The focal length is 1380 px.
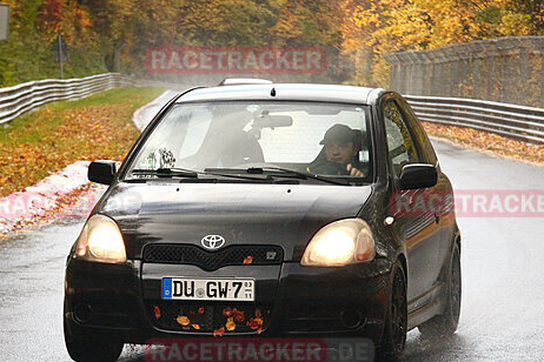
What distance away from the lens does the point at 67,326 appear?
7.75m

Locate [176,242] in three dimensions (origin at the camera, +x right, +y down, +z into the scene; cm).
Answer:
(-52, 34, 750)

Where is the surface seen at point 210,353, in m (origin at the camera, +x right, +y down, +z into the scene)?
(-0.36, 1.01, 8.00)

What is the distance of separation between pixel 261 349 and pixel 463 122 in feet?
121

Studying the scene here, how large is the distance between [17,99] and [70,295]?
33614mm

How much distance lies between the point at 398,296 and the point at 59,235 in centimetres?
829

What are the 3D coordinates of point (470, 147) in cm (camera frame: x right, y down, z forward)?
(512, -86, 3566)

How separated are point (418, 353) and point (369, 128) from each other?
1430 mm

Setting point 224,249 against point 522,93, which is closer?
point 224,249

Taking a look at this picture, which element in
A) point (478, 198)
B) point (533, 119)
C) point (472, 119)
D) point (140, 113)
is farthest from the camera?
point (140, 113)

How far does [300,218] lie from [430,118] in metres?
42.1

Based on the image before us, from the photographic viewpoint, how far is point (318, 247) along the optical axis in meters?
7.50

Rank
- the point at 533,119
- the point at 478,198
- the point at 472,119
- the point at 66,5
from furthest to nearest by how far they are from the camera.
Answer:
the point at 66,5 > the point at 472,119 > the point at 533,119 > the point at 478,198

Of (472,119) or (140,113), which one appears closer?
(472,119)

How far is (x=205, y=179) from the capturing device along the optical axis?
831 cm

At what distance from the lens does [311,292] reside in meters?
7.37

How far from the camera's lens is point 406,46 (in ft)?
244

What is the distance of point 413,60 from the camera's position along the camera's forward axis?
55331 millimetres

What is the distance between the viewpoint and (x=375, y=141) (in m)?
8.51

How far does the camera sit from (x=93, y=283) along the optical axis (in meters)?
7.59

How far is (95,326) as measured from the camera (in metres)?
7.61

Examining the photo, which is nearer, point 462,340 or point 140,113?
point 462,340

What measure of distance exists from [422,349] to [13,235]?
7.96 metres
